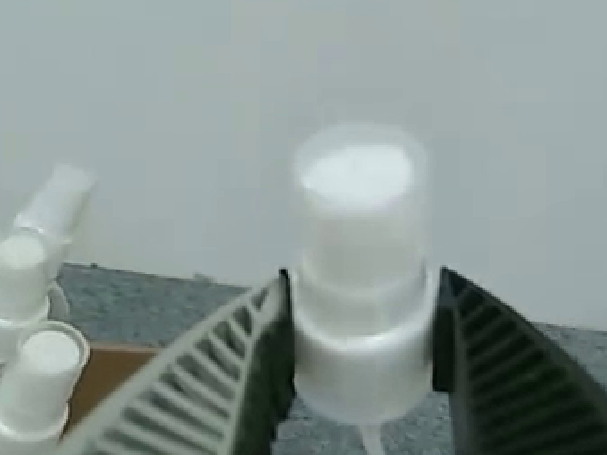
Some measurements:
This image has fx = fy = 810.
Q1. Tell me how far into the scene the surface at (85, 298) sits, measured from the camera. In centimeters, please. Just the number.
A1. 49.4

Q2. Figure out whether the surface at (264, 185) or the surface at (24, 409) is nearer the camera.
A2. surface at (24, 409)

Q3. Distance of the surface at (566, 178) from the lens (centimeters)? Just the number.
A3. 59.3

